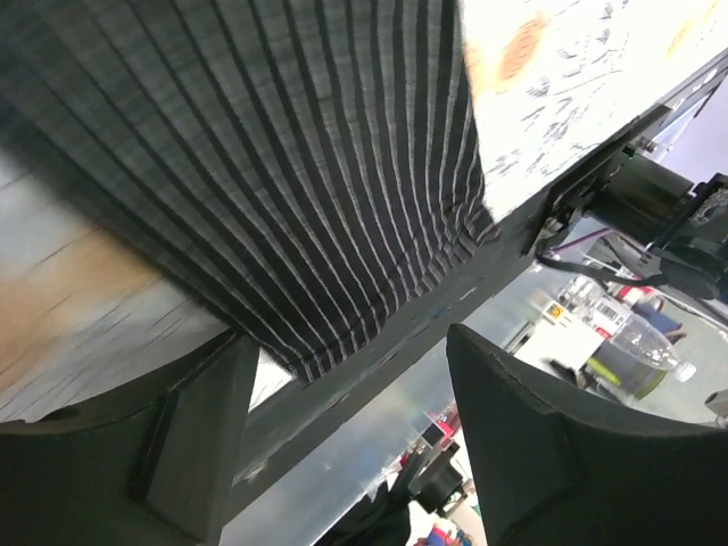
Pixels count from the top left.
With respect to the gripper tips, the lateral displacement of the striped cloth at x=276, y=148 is 1.7 centimeters to the left.
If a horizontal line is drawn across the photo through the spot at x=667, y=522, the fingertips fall above it.
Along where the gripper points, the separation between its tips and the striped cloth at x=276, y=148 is 1.0 centimeters.
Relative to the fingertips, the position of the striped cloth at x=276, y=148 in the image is higher.
